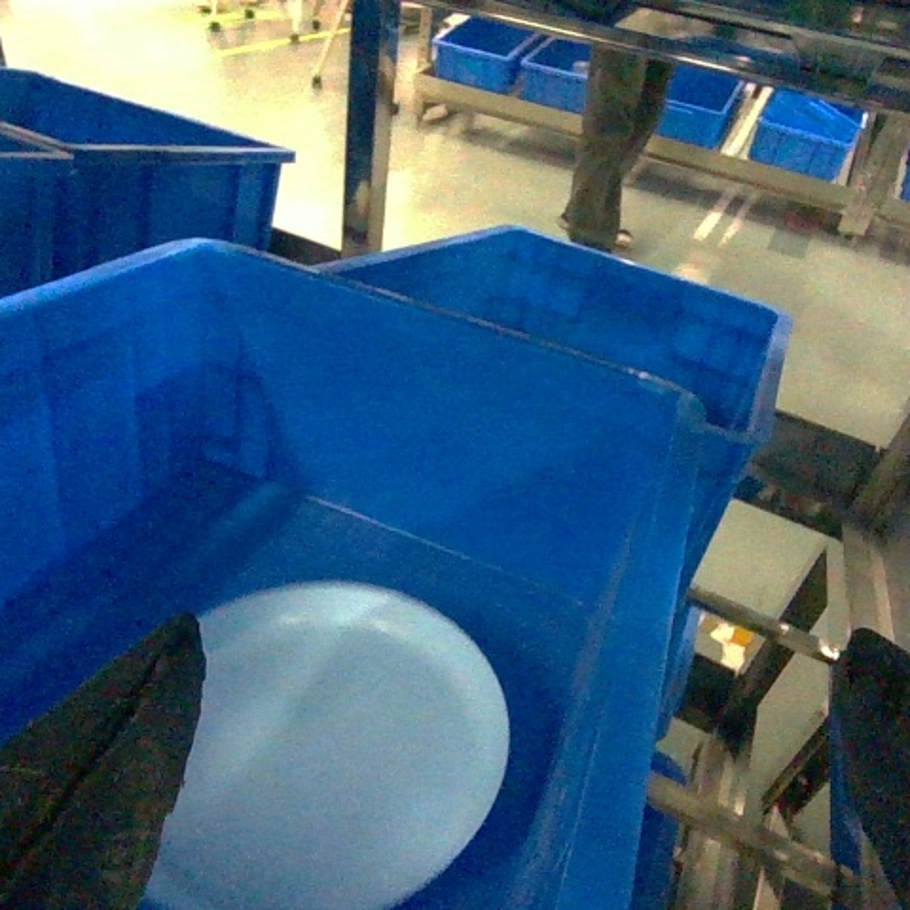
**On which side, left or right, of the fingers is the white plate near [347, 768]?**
Left

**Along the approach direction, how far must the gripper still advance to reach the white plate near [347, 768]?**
6.6 in

